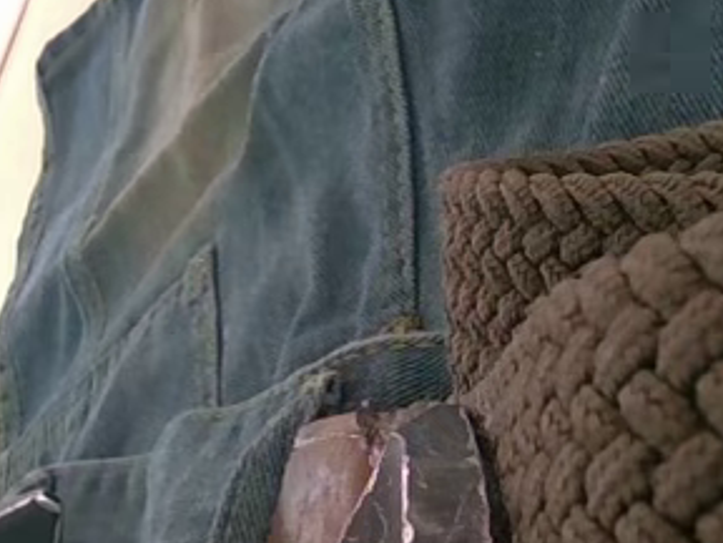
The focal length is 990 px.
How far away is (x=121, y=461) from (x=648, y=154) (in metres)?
0.21

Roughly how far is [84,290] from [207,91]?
9.0 cm

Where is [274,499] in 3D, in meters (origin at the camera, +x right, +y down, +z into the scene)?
(-0.017, 0.045, 0.194)

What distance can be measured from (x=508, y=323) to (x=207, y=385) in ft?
0.53

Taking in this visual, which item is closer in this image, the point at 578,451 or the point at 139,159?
the point at 578,451

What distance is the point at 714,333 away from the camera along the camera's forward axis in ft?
0.20

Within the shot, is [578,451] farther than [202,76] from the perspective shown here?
No

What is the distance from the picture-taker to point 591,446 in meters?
0.07

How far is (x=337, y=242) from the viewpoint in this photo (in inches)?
9.09

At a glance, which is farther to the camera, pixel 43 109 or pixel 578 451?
pixel 43 109

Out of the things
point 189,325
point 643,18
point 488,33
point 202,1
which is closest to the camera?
point 643,18

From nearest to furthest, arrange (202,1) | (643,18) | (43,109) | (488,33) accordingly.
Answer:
(643,18) < (488,33) < (202,1) < (43,109)

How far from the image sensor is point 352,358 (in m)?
0.20

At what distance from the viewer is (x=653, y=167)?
0.370 feet

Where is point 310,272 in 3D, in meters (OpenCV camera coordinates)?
(-0.012, 0.000, 0.238)

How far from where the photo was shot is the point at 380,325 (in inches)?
8.13

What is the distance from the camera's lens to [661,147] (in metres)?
0.11

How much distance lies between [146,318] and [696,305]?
0.855 feet

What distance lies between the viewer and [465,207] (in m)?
0.13

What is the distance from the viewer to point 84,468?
30.0cm

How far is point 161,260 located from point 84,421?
2.37 inches

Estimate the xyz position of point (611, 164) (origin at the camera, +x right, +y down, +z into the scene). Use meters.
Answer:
(0.029, -0.012, 0.115)
